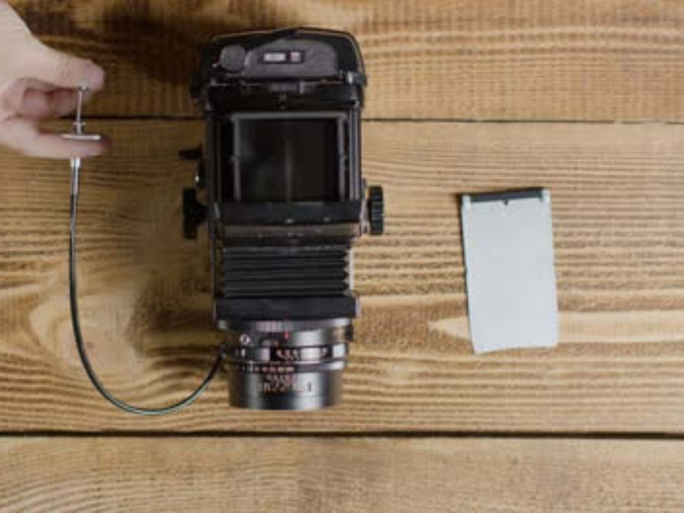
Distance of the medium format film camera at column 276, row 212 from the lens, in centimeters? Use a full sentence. The distance between the lens and the medium format film camera at column 276, row 212 is 91.5 cm.
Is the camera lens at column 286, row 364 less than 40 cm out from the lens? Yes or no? no
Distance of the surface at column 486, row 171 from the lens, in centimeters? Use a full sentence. The surface at column 486, row 171 sits 104.7 cm from the camera.
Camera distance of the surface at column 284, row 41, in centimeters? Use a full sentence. The depth of the surface at column 284, row 41 is 92.4 cm.
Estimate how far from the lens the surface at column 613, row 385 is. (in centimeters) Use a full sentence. The distance between the lens and the surface at column 613, row 385 is 104.7 cm.
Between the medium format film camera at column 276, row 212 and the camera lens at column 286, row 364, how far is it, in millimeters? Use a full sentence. In the real scene, the camera lens at column 286, row 364 and the medium format film camera at column 276, row 212 are separated by 105 mm, point to point.
